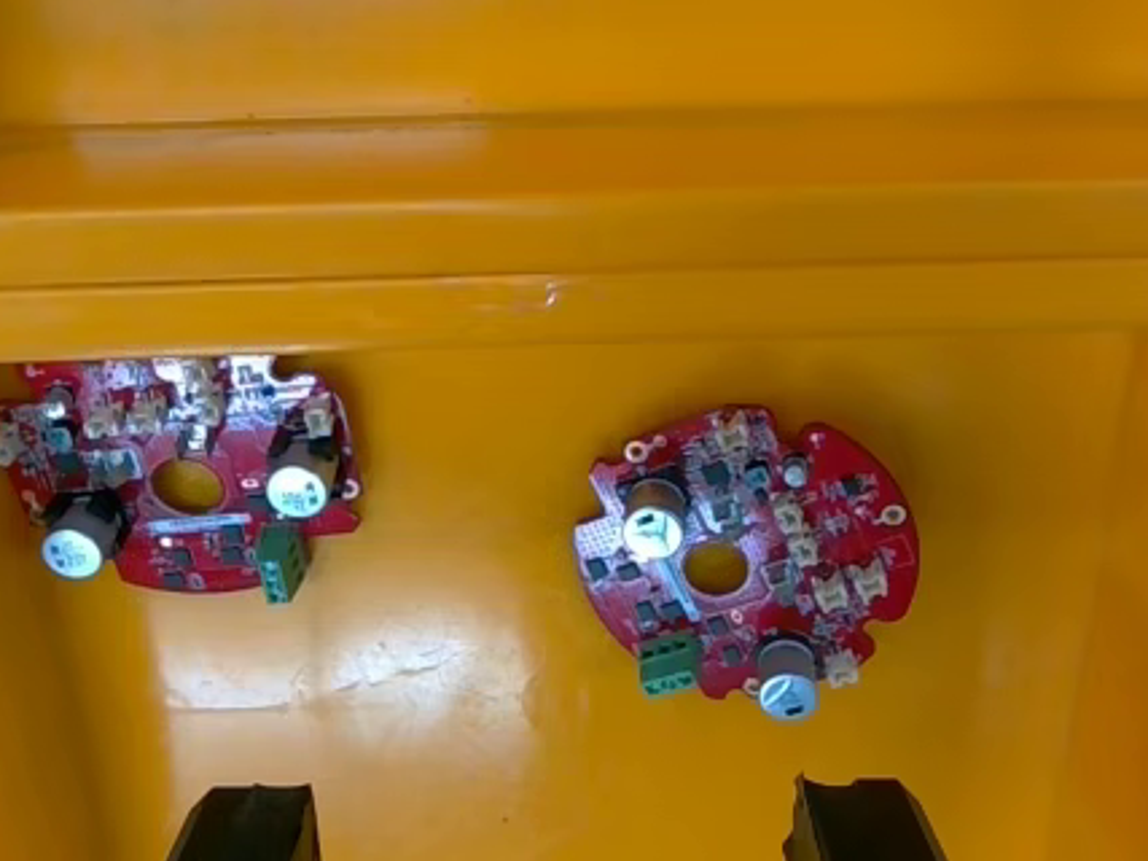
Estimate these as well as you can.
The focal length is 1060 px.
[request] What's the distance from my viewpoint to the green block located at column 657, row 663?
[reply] roughly 295 millimeters
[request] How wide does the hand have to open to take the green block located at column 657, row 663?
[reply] roughly 17 millimeters
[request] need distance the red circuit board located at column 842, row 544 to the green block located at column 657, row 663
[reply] roughly 62 millimeters
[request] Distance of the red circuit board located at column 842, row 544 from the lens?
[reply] roughly 281 millimeters
